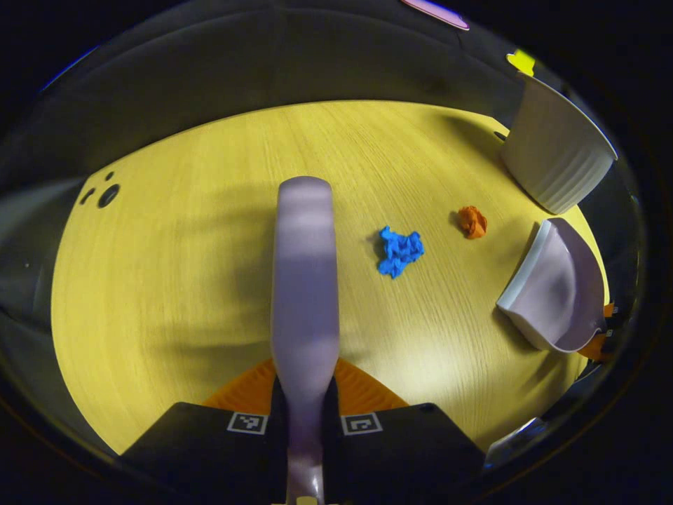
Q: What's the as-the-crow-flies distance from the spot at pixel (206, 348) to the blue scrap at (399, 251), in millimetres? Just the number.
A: 196
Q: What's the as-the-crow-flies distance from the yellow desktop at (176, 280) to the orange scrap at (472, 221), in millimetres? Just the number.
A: 314
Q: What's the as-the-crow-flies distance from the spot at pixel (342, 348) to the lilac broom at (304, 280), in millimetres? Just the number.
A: 95
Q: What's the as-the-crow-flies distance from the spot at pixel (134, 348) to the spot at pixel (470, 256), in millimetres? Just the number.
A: 372
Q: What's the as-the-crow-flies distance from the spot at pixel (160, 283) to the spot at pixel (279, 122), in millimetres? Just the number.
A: 305
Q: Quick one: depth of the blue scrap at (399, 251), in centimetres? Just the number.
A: 19.3
